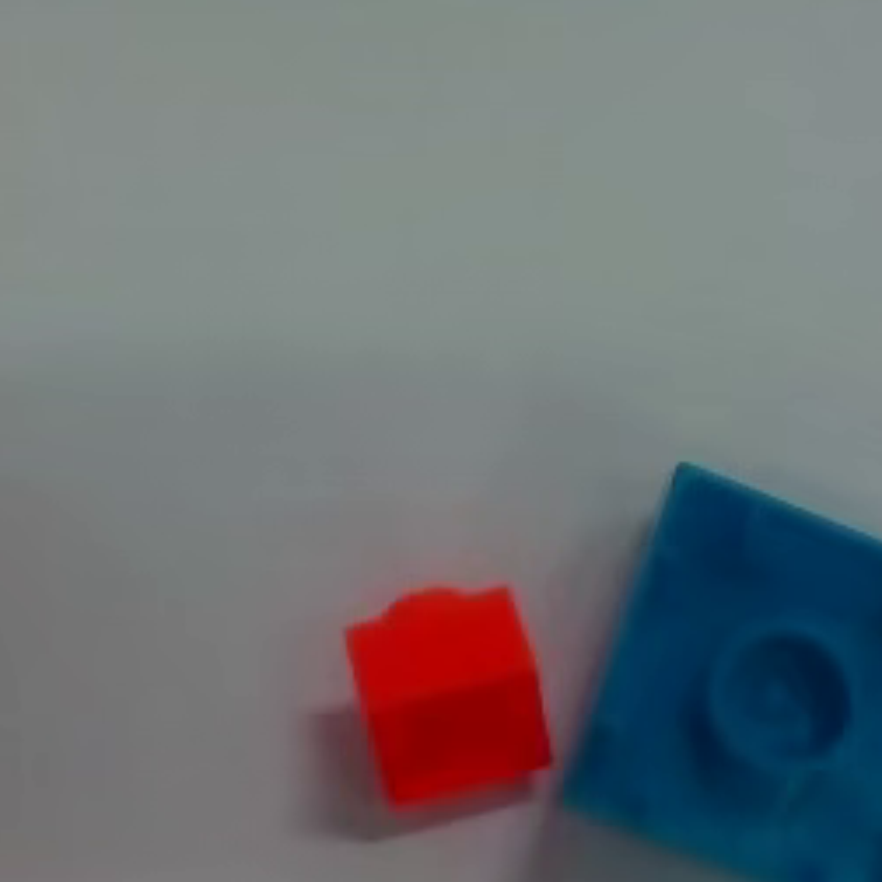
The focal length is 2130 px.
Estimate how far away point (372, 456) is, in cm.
20.2
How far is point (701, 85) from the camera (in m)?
0.210
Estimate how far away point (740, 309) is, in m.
0.205
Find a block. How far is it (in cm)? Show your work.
Pixel: (796, 684)
Endpoints: (730, 864), (860, 532)
Size in pixels = √((860 - 730)² + (864 - 532)²) = 357 px
Physical size ≈ 3.1 cm
Distance = focal length · physical size / size in pixels = 2130 · 3.1 / 357 = 18.5 cm
